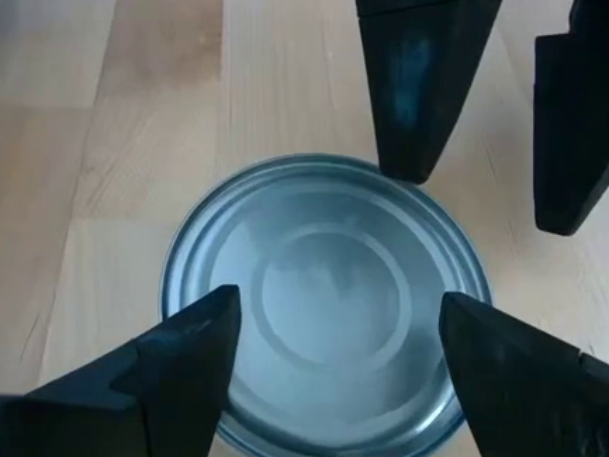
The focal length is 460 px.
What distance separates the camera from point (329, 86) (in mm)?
167

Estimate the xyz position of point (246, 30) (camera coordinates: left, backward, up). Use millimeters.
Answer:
(22, -173, 75)

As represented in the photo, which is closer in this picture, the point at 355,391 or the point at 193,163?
the point at 355,391

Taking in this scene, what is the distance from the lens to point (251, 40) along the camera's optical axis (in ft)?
0.561

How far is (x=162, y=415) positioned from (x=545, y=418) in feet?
0.187

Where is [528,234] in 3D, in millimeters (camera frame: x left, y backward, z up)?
(-75, -153, -2)

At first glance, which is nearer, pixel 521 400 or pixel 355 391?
pixel 521 400

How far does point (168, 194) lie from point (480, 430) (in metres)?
0.103

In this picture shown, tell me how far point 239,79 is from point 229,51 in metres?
0.014

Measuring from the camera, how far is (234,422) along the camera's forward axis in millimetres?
95

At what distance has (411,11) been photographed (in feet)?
0.310

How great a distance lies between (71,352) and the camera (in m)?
0.114

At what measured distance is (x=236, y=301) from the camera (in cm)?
10.3

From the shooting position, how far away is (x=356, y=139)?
6.26 inches

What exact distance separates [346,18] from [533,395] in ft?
0.525

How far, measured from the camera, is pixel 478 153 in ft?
0.544

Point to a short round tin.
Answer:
(324, 305)

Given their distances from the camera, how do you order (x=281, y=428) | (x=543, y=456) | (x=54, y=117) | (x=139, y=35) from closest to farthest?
(x=543, y=456) → (x=281, y=428) → (x=54, y=117) → (x=139, y=35)
